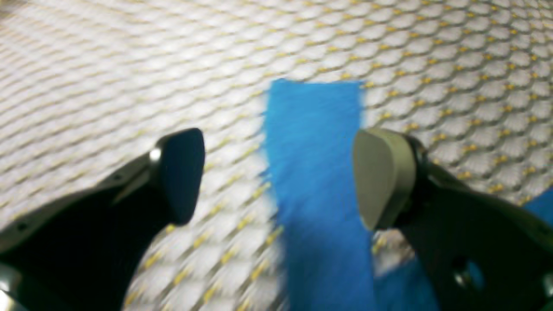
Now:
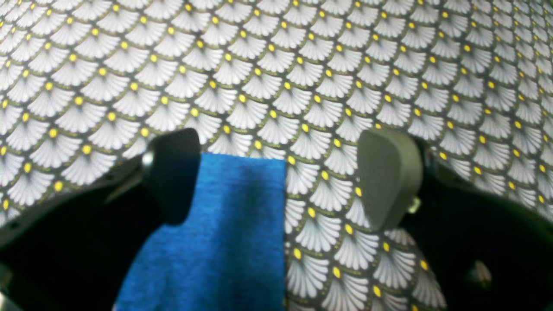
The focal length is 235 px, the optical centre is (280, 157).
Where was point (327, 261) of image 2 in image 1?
hidden
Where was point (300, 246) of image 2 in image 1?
hidden
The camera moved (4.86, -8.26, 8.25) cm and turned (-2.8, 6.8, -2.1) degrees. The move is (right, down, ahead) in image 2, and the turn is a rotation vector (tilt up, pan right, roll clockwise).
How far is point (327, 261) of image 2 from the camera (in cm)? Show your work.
In image 1: hidden, so can't triangulate
Depth by eye ~ 15.4 cm
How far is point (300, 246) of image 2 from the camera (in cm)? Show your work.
In image 1: hidden, so can't triangulate
Depth by eye ~ 15.8 cm
